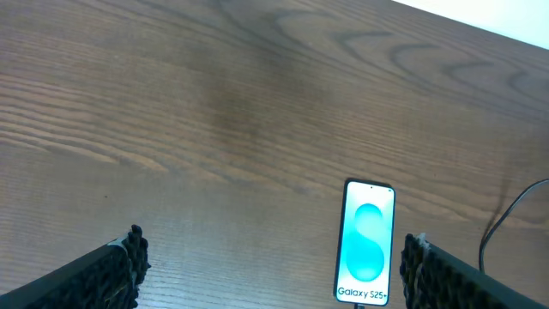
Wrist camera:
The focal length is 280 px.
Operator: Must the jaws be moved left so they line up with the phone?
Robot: Nope
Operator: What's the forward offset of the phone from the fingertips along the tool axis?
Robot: Approx. 8.3 in
